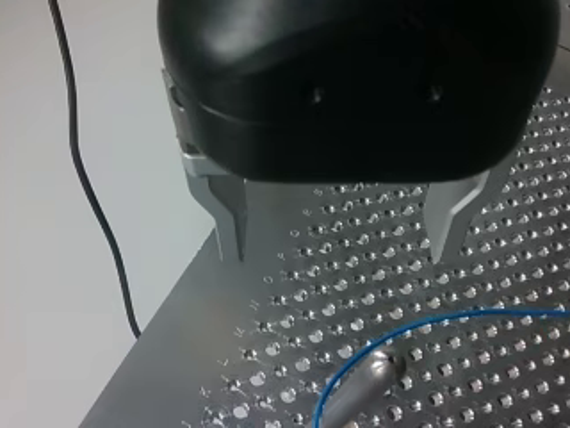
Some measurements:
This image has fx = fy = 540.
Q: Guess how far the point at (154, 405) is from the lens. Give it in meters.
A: About 0.298 m
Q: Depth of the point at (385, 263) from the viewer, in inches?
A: About 14.4 in
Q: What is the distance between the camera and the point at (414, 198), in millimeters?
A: About 399 mm
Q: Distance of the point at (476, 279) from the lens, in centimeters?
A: About 37.0 cm
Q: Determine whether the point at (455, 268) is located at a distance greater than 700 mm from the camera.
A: Nope
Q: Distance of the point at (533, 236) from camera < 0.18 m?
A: Nope
